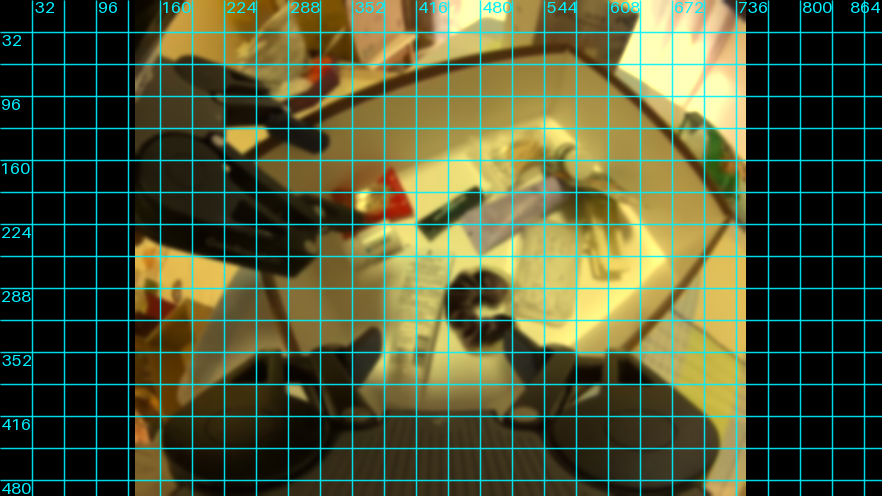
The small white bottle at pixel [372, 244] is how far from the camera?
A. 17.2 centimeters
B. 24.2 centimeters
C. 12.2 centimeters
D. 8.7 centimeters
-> B
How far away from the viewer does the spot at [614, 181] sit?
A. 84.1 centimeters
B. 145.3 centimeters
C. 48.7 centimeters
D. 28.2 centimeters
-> D
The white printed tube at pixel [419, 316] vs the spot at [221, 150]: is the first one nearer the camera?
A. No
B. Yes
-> A
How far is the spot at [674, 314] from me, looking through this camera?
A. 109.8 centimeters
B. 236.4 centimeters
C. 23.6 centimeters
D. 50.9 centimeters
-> C
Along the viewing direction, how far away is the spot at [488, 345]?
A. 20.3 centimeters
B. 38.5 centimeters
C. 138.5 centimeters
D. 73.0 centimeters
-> A
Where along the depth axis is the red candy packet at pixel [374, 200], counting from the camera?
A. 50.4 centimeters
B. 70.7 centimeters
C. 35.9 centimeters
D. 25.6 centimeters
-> D
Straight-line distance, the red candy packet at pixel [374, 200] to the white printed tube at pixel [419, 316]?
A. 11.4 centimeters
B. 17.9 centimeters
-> A
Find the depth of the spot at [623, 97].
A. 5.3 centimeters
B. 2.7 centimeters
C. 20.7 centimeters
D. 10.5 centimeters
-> C
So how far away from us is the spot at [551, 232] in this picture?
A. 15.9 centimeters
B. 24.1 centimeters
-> B
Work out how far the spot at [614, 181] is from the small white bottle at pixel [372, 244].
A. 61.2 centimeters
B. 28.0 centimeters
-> B
